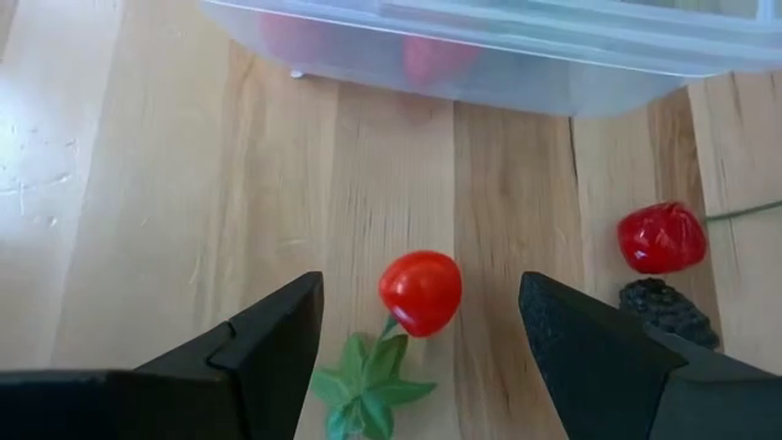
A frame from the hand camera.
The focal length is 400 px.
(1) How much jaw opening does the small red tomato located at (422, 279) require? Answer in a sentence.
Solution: From the image, the width of the small red tomato located at (422, 279) is estimated at 0.024 m.
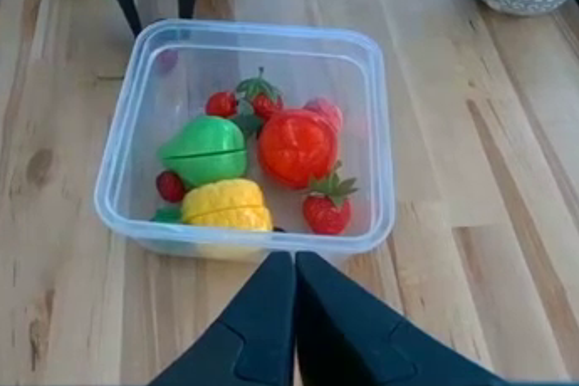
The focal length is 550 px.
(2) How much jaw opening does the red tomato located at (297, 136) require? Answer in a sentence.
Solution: From the image, the width of the red tomato located at (297, 136) is estimated at 0.053 m.
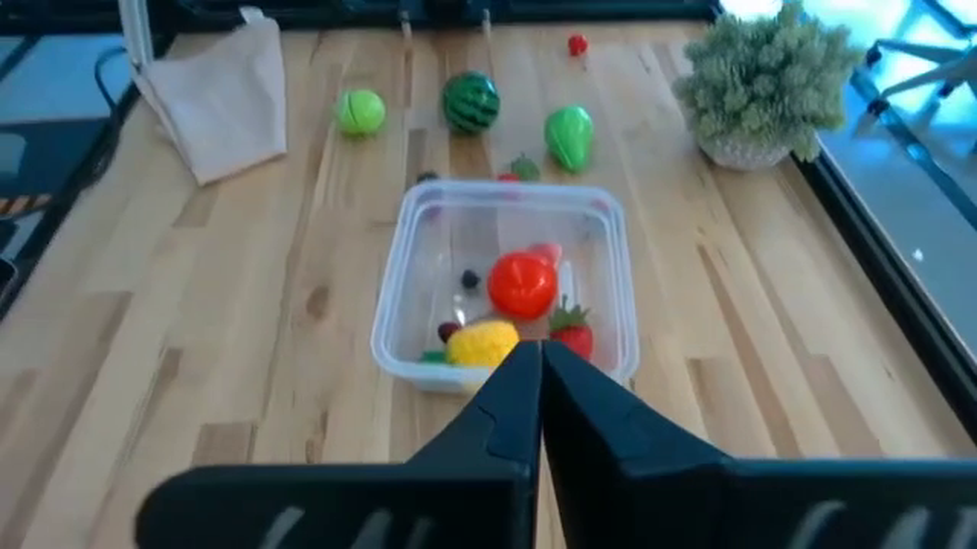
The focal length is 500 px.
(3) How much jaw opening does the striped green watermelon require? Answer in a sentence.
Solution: From the image, the width of the striped green watermelon is estimated at 0.058 m.
